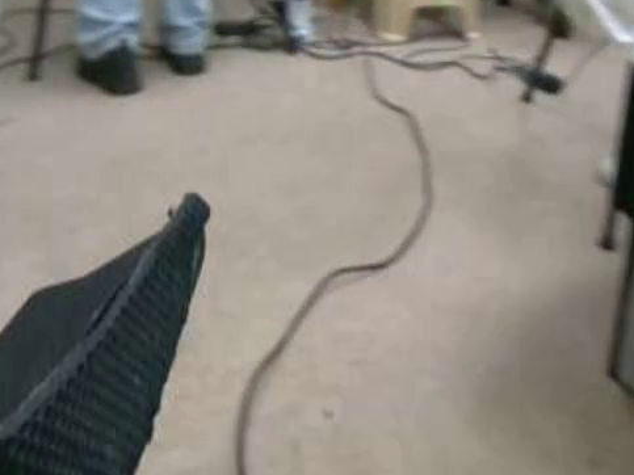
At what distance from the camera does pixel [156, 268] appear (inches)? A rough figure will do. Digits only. 4
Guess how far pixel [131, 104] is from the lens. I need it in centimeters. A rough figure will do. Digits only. 154
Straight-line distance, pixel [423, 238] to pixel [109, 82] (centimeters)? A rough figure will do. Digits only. 85
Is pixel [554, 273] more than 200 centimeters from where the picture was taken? No
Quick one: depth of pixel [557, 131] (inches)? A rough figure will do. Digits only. 58
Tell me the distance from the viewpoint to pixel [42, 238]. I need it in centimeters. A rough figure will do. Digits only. 109
